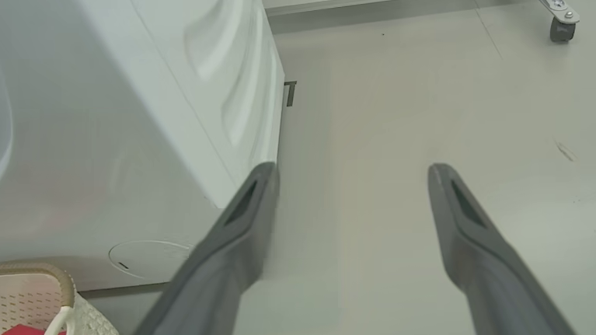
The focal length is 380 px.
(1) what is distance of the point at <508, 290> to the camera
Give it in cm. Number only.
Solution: 6.4
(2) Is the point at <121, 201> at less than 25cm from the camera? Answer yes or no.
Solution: No
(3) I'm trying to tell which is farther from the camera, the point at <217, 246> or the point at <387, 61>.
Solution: point at <387, 61>
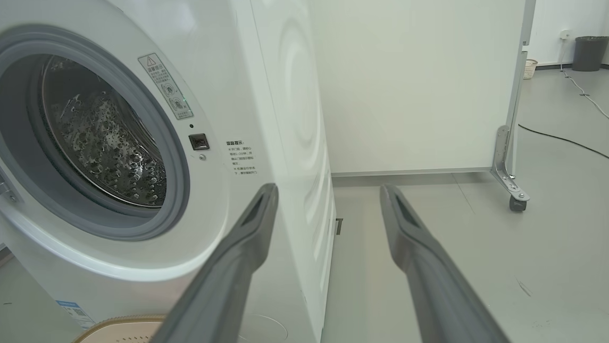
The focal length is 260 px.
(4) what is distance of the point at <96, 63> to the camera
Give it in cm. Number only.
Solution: 28.5
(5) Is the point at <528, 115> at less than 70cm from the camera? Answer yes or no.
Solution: No
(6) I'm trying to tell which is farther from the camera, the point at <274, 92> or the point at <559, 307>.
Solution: point at <559, 307>
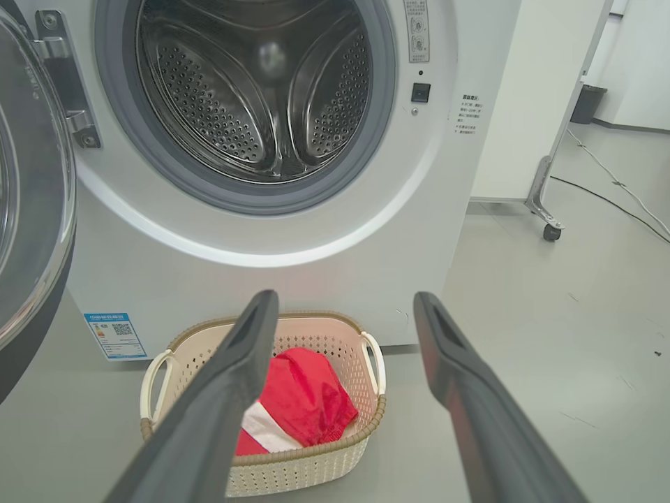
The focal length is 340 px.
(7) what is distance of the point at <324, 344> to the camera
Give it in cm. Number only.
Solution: 51.9
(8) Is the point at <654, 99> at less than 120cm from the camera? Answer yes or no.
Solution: No
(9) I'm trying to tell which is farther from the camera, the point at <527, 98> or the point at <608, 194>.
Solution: point at <608, 194>
